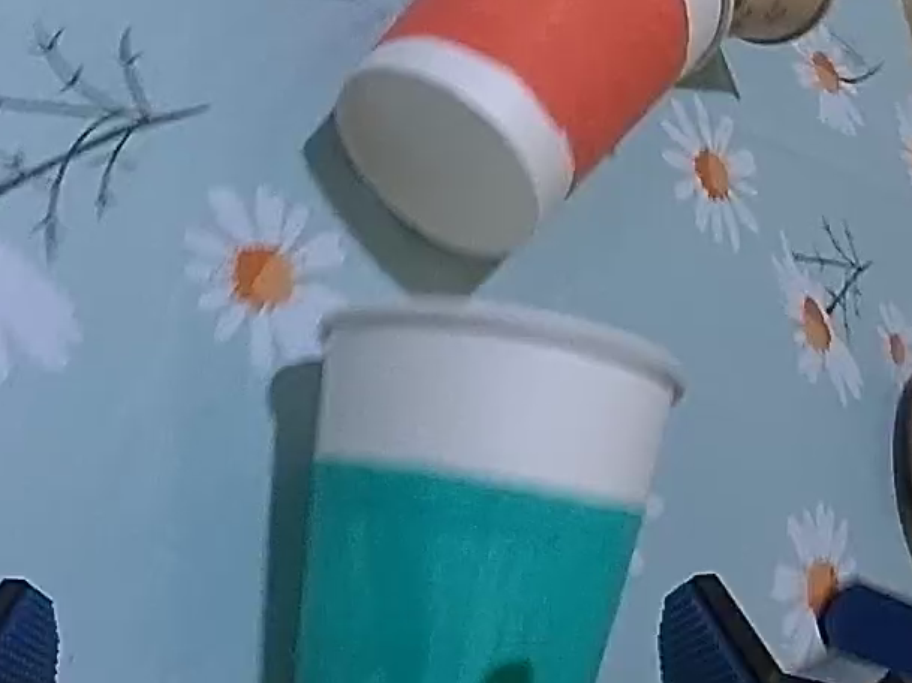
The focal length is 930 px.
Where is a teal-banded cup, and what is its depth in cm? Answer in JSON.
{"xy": [488, 441], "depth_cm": 15.1}
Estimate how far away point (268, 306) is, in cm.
20.5
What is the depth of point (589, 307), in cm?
25.9
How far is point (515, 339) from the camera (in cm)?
15.1
